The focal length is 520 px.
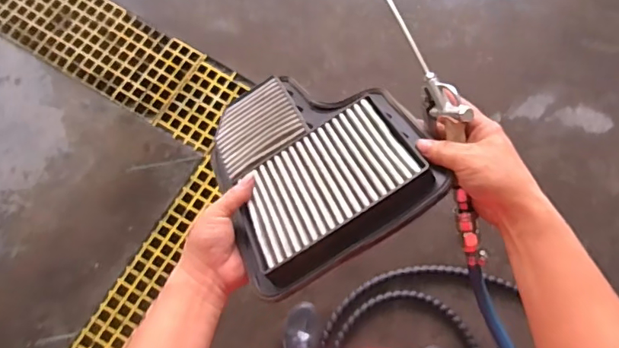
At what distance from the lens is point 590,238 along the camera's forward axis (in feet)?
5.108

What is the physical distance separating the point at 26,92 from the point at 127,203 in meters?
0.537

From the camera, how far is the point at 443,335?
1457 millimetres

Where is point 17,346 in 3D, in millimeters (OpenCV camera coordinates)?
(-775, 459, 1503)

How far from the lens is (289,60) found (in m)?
1.696

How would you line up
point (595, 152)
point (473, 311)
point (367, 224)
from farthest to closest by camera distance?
point (595, 152)
point (473, 311)
point (367, 224)

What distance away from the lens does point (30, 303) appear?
1533 millimetres

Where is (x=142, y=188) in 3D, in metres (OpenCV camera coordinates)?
(-0.485, 0.040, 1.576)

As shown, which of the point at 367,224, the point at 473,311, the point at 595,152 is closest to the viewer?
the point at 367,224

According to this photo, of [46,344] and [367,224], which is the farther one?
[46,344]

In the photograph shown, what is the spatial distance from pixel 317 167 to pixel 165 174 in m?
1.120

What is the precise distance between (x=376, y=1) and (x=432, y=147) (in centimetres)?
133.8

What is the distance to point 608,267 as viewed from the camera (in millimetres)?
1538

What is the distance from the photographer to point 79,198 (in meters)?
1.615

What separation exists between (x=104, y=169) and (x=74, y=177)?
92mm

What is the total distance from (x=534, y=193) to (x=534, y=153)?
1249 millimetres

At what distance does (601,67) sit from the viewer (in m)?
1.622

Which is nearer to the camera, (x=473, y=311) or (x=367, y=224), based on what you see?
(x=367, y=224)

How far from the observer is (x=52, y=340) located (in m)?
1.523

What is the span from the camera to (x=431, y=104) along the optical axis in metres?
0.523

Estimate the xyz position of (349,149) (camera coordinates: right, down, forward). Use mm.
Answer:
(45, -27, 554)

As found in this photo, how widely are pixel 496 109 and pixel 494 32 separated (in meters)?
0.270
